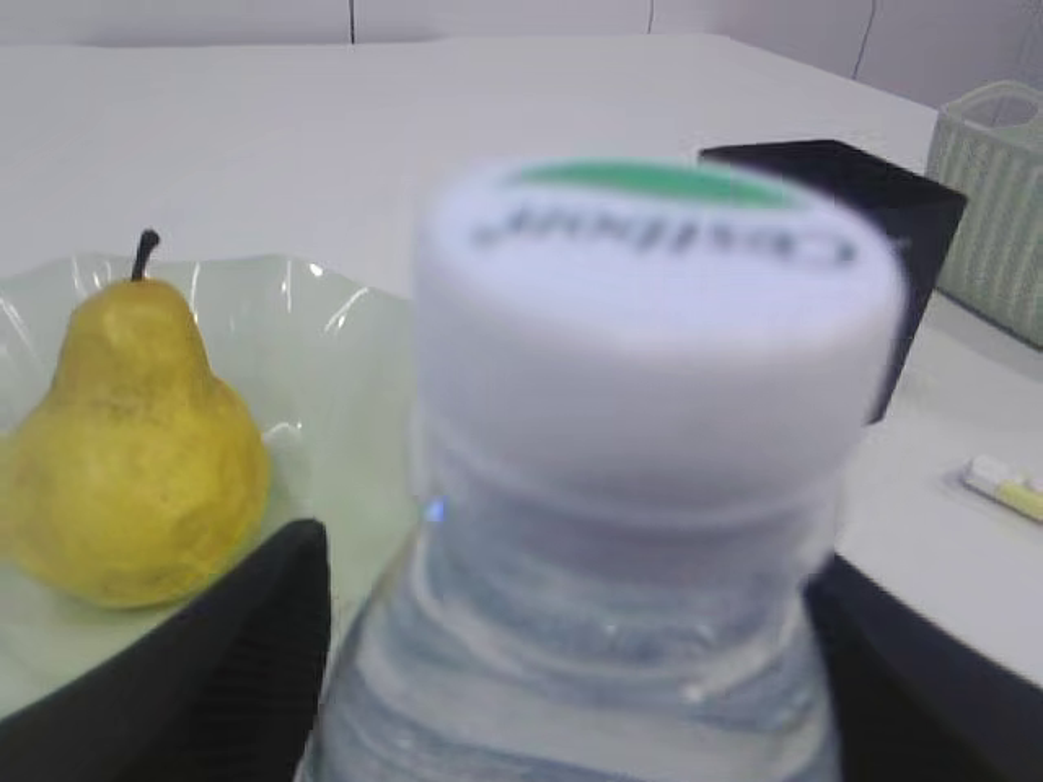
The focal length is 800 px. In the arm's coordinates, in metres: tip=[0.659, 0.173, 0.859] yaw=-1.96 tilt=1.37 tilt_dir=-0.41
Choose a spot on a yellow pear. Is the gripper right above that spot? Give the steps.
Yellow pear: at (139, 458)
Going straight down, the gripper lands: below the image
Gap right in the image ≈ -0.099 m
Gap up in the image ≈ 0.080 m
Image right, in the arm's axes = (cos(yaw), sin(yaw)) = (cos(-1.96), sin(-1.96)) = (-0.379, -0.925)
Image up, in the arm's axes = (-sin(yaw), cos(yaw)) = (0.925, -0.379)
Move = gap right · image right + gap up · image up = -0.099 · (-0.379, -0.925) + 0.080 · (0.925, -0.379) = (0.112, 0.061) m
New position = tip + move = (0.659, 0.173) + (0.112, 0.061) = (0.771, 0.234) m
Distance to move = √(0.112² + 0.061²) = 0.128 m
Lined up (within 0.02 m)? 0.128 ≥ 0.02, so no
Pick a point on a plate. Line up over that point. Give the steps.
Plate: at (351, 375)
Going straight down, the gripper lands: below the image
Gap right in the image ≈ -0.060 m
Gap up in the image ≈ 0.168 m
Image right, in the arm's axes = (cos(yaw), sin(yaw)) = (cos(-1.96), sin(-1.96)) = (-0.379, -0.925)
Image up, in the arm's axes = (-sin(yaw), cos(yaw)) = (0.925, -0.379)
Move = gap right · image right + gap up · image up = -0.060 · (-0.379, -0.925) + 0.168 · (0.925, -0.379) = (0.178, -0.008) m
New position = tip + move = (0.659, 0.173) + (0.178, -0.008) = (0.837, 0.165) m
Distance to move = √(0.178² + (-0.008)²) = 0.178 m
Lined up already (within 0.02 m)? 0.178 ≥ 0.02, so no
